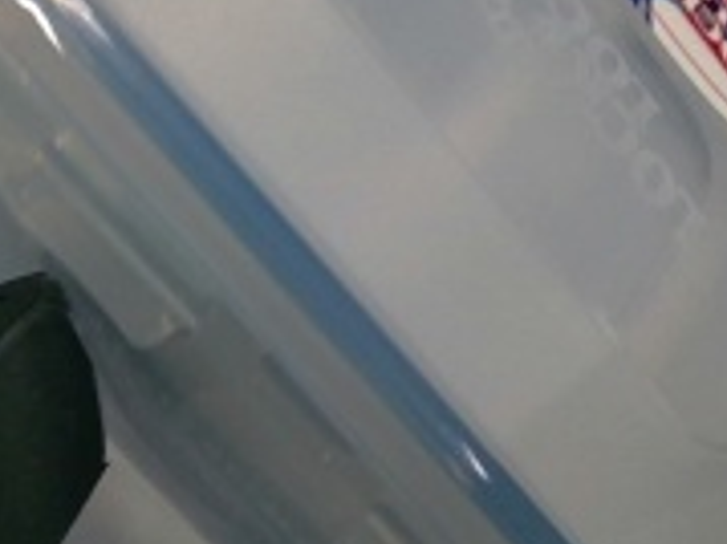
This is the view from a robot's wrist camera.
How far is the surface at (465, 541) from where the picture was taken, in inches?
3.2 in, roughly.
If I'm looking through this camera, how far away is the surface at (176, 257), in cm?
Somewhere near 8.1 cm.
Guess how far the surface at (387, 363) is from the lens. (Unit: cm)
Maybe 7.9 cm.
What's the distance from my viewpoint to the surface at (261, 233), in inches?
3.1 in or so.
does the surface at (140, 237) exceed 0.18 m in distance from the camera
no
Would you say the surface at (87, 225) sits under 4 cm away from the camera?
no
